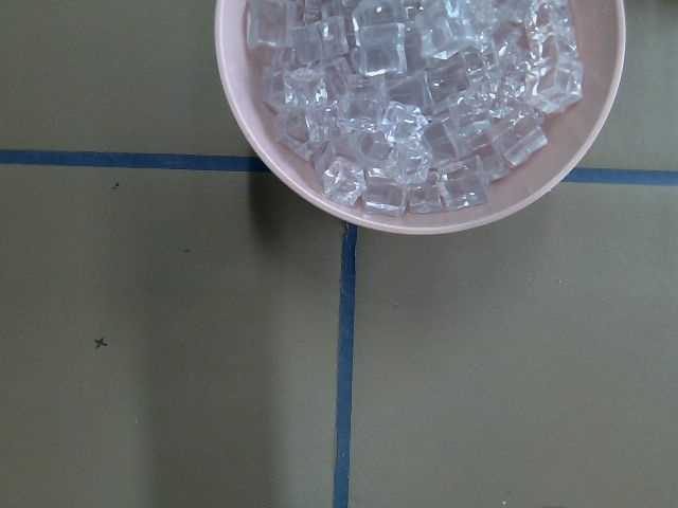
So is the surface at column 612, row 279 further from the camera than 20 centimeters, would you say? yep
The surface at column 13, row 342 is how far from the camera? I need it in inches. 13.2 inches
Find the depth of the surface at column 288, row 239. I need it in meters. 0.337 meters
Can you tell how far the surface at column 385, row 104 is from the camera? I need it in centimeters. 27.3 centimeters
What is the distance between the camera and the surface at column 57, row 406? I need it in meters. 0.336 meters
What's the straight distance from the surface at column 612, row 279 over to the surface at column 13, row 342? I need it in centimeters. 41.6 centimeters
